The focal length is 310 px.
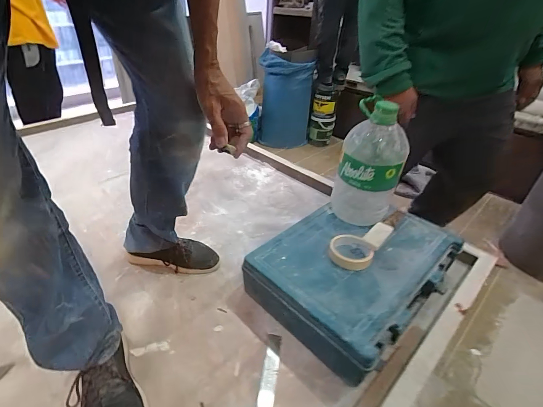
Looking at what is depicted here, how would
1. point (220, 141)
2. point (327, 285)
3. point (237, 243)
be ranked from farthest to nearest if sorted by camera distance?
point (237, 243) → point (327, 285) → point (220, 141)

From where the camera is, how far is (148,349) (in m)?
0.638

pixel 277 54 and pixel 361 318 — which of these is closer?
pixel 361 318

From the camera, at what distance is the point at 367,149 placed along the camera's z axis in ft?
2.371

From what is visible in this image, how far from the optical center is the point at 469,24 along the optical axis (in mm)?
838

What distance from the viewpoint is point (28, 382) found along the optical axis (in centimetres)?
56.1

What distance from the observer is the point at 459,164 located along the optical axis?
1123mm

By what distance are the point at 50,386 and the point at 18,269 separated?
330 millimetres

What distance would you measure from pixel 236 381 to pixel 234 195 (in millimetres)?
691

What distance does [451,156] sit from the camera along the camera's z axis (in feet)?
3.768

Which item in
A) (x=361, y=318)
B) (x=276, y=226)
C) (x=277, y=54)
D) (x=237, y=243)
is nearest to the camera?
(x=361, y=318)

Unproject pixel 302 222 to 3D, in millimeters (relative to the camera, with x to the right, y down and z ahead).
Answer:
(84, 53, 860)

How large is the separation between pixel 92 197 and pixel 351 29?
189.7 centimetres

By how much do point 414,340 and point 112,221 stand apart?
0.910 meters

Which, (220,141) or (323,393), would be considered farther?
(323,393)

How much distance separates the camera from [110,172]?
4.130ft

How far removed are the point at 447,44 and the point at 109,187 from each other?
1191 mm

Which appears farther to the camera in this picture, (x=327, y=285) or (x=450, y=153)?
(x=450, y=153)

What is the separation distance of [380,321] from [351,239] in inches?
10.15

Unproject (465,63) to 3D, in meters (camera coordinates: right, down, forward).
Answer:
(0.532, -0.387, 0.899)

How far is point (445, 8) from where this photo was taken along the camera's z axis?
840mm

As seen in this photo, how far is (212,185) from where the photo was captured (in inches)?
47.00

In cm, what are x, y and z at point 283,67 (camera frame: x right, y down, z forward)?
(7.7, -93.7, 211.3)
